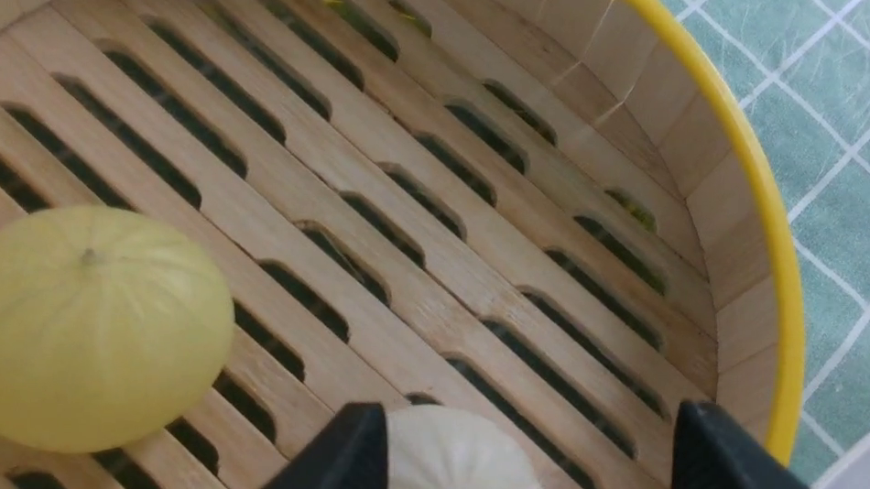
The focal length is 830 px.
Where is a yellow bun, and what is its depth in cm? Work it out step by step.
Position in the image: (85, 327)
Edge pixels: (19, 220), (148, 435)
Size in the image = √((148 - 19)² + (435 - 220)²) = 251 px
Actual size ≈ 5.2 cm
Depth = focal length × actual size / size in the image = 830 × 5.2 / 251 = 17.2 cm
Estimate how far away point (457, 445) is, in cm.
17.7
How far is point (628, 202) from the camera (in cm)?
25.1
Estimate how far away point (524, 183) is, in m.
0.24
